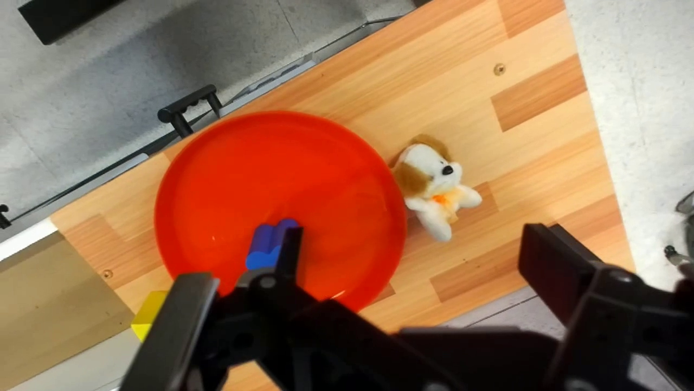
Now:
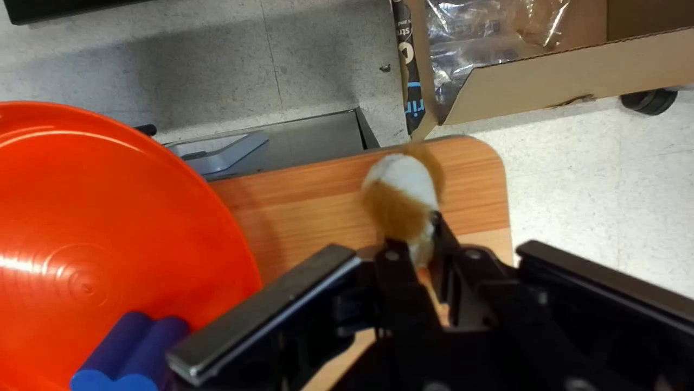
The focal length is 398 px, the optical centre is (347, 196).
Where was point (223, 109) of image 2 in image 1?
[248, 64]
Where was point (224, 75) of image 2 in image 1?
[240, 32]
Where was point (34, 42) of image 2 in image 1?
[65, 56]
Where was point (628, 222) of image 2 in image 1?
[634, 50]
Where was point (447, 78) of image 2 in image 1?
out of view
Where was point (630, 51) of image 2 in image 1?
out of view
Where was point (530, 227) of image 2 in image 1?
hidden
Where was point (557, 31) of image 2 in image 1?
out of view
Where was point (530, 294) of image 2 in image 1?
on the gripper
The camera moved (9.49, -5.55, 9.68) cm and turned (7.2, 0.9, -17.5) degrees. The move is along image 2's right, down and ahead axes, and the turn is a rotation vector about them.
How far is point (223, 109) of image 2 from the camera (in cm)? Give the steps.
In image 1: (248, 64)
Lens distortion: small
Corrected for the turn = (248, 64) rotated by (-7.2, -0.9, 17.5) degrees = (281, 93)
Disparity in x = 281 - 223 = 58 px
Pixels from centre = 281 - 347 = -66 px
Depth = (focal length · move right - pixels from centre · move ahead) / disparity = (398 · 9.49 - (-66) · 9.68) / 58 = (3777.02 - (-638.88)) / 58 = 4415.9 / 58 = 76.1 cm
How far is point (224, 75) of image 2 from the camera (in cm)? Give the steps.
In image 1: (240, 32)
Lens distortion: small
Corrected for the turn = (240, 32) rotated by (-7.2, -0.9, 17.5) degrees = (283, 63)
Disparity in x = 283 - 224 = 59 px
Pixels from centre = 283 - 347 = -64 px
Depth = (focal length · move right - pixels from centre · move ahead) / disparity = (398 · 9.49 - (-64) · 9.68) / 59 = (3777.02 - (-619.52)) / 59 = 4396.54 / 59 = 74.5 cm
